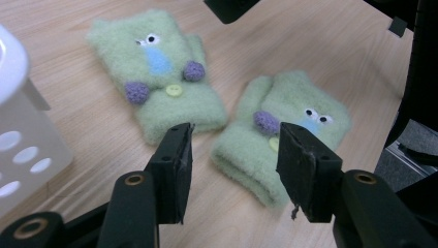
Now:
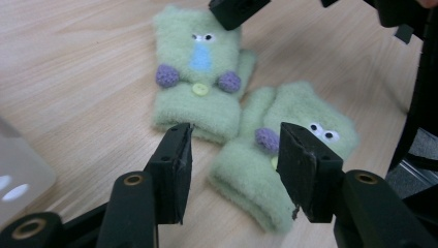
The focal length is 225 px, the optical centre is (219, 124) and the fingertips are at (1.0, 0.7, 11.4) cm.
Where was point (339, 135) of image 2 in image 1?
[332, 119]
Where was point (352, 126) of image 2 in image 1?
[346, 111]
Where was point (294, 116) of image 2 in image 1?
[290, 102]
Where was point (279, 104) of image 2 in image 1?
[276, 91]
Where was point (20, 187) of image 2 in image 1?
[45, 160]
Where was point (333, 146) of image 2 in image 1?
[326, 128]
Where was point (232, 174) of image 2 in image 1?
[233, 152]
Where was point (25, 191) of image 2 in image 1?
[48, 166]
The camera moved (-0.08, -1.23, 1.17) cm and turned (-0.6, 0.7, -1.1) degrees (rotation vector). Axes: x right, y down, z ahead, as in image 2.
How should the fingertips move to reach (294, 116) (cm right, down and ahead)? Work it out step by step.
Same point in image 1: (290, 102)
Lens distortion: small
With the camera's turn undone = (290, 102) rotated by (0.6, -0.7, 1.1) degrees = (287, 101)
Parallax in y = 101 − 116 = -15 px
Pixels from centre = 101 − 124 = -23 px
Depth = (focal length × move down − pixels from centre × move ahead) ÷ parallax = (225 × (-1.23) − (-23) × 1.17) ÷ (-15) = (-276.75 − (-26.91)) ÷ (-15) = -249.84 ÷ (-15) = 16.7 cm
Right of the camera = (x − centre x) × depth ÷ focal length = (294 − 219) × 16.7 ÷ 225 = 5.6 cm
Down from the camera = (y − centre y) × depth ÷ focal length = (116 − 124) × 16.7 ÷ 225 = -0.6 cm
From the fingertips = (right, down, depth) − fingertips = (5.6, -0.6, 16.7) − (1.0, 0.7, 11.4) = (4.6, -1.3, 5.3) cm
Between the fingers? no
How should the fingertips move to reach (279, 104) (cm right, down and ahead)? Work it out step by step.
Same point in image 1: (276, 91)
Lens distortion: small
With the camera's turn undone = (276, 91) rotated by (0.6, -0.7, 1.1) degrees = (274, 90)
Parallax in y = 90 − 104 = -14 px
Pixels from centre = 90 − 124 = -34 px
Depth = (focal length × move down − pixels from centre × move ahead) ÷ parallax = (225 × (-1.23) − (-34) × 1.17) ÷ (-14) = (-276.75 − (-39.78)) ÷ (-14) = -236.97 ÷ (-14) = 16.9 cm
Right of the camera = (x − centre x) × depth ÷ focal length = (279 − 219) × 16.9 ÷ 225 = 4.5 cm
Down from the camera = (y − centre y) × depth ÷ focal length = (104 − 124) × 16.9 ÷ 225 = -1.5 cm
From the fingertips = (right, down, depth) − fingertips = (4.5, -1.5, 16.9) − (1.0, 0.7, 11.4) = (3.5, -2.2, 5.5) cm
Between the fingers? no
